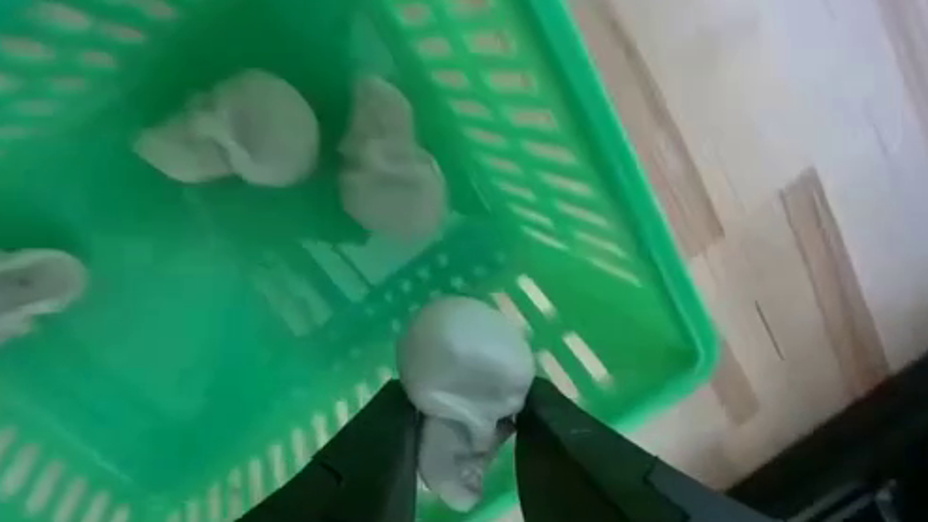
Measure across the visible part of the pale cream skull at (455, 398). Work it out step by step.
Physical size ≈ 2.1 cm
Endpoints: (399, 373), (510, 424)
Size in the image = √((510 − 399)² + (424 − 373)²) = 122 px
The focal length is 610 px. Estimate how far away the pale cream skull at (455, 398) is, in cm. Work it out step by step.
Depth = focal length × physical size / size in the image = 610 × 2.1 / 122 = 10.5 cm
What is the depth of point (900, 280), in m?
0.18
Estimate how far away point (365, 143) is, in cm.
12.3
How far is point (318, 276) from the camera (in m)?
0.15
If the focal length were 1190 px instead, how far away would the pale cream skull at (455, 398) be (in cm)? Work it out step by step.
Depth = focal length × physical size / size in the image = 1190 × 2.1 / 122 = 20.5 cm
